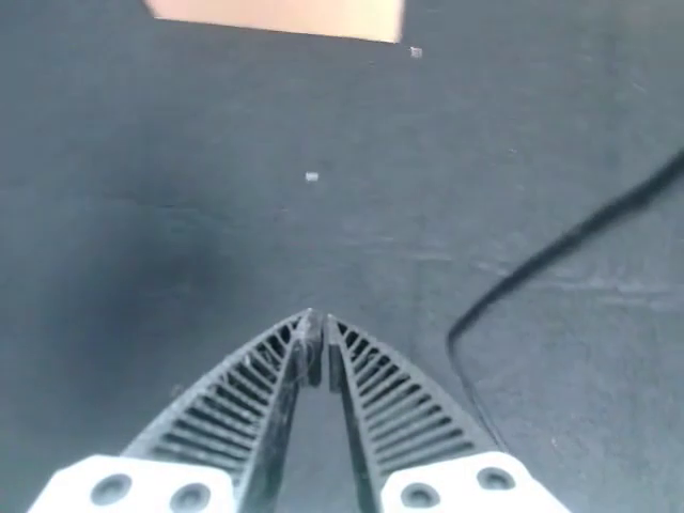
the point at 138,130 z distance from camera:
12.3 inches
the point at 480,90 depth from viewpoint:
12.1 inches
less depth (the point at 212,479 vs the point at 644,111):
The point at 212,479
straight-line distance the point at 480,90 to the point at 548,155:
2.3 inches
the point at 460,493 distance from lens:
2.9 inches
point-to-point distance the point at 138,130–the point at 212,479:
11.2 inches
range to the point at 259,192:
11.4 inches
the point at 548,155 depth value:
11.4 inches
